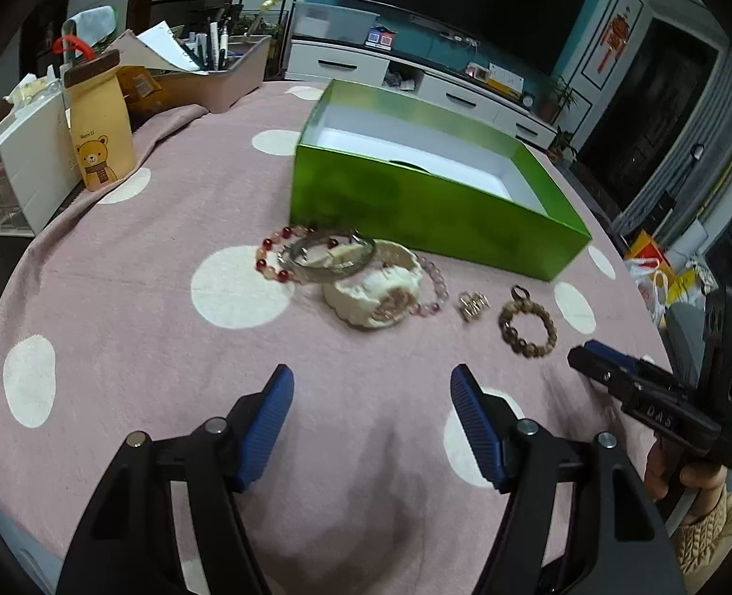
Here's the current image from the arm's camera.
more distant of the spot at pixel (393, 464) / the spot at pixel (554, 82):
The spot at pixel (554, 82).
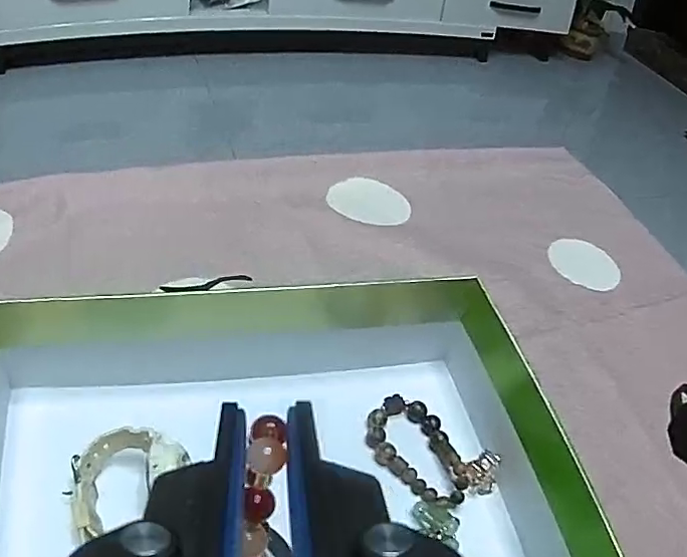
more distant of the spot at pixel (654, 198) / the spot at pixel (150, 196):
The spot at pixel (654, 198).
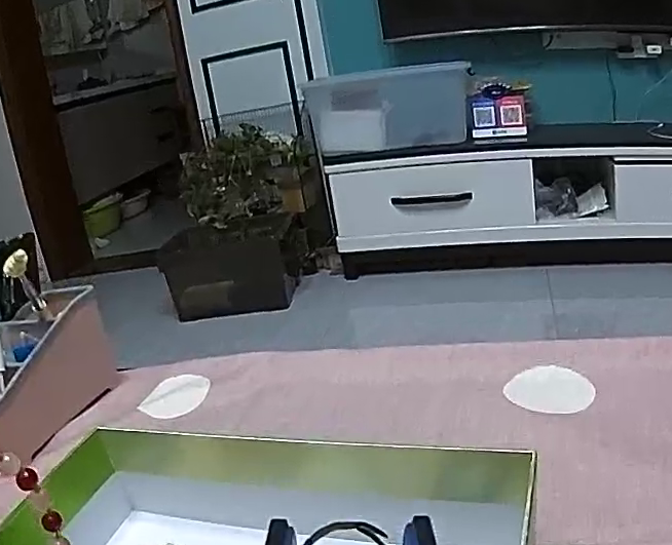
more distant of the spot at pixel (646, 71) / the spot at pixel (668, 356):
The spot at pixel (646, 71).
